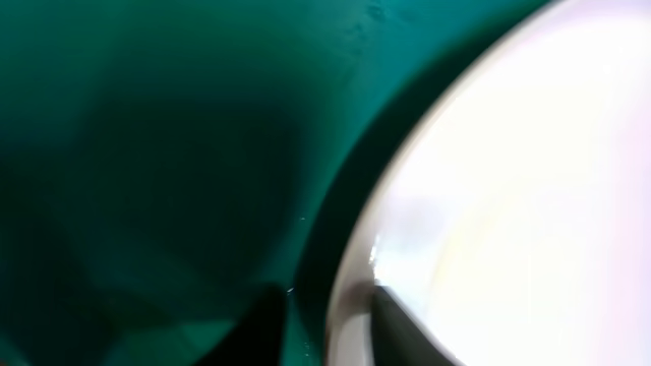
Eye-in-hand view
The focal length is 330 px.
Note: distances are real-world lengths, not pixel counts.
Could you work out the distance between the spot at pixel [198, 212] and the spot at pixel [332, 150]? 1.5 inches.
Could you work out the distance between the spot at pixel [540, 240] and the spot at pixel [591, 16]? 2.9 inches.
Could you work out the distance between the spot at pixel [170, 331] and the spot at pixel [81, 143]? 2.1 inches.
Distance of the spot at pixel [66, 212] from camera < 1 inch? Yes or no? No.
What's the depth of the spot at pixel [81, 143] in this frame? 2.9 inches.
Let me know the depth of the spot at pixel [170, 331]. 3.6 inches.
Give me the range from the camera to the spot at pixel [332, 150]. 3.5 inches.
